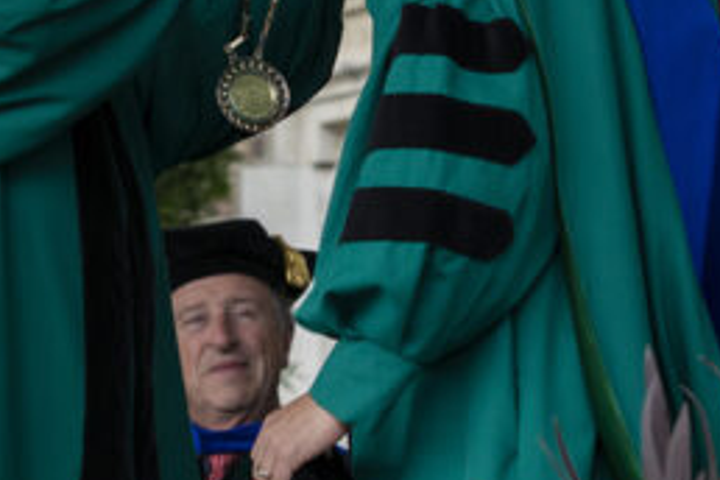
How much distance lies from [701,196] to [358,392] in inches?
21.1

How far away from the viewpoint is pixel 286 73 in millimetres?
6391

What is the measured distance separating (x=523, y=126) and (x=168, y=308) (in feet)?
1.87

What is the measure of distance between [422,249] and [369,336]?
0.14 metres

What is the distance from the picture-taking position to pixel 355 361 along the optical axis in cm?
570

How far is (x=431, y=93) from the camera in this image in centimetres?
567

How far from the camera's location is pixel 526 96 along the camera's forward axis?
5.71 m

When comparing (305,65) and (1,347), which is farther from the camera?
(305,65)

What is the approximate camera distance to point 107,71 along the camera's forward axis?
213 inches

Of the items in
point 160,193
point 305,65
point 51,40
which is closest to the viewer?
point 51,40

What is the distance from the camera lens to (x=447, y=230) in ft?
18.3

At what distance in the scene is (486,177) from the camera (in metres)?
5.63

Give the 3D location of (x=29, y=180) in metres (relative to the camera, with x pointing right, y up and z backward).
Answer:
(-0.40, 0.07, -5.59)

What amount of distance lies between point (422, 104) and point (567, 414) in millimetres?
426

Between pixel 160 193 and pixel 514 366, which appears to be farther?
pixel 160 193

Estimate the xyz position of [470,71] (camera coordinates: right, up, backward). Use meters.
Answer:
(0.13, 0.21, -5.71)

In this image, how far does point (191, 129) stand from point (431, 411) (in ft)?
2.08

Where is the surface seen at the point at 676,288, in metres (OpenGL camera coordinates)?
(0.39, -0.06, -5.84)

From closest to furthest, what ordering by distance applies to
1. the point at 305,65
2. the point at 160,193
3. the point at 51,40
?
1. the point at 51,40
2. the point at 305,65
3. the point at 160,193

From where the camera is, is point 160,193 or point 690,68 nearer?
point 690,68

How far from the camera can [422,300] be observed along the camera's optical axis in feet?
18.4

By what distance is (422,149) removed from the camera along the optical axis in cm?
564

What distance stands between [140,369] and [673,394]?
26.1 inches
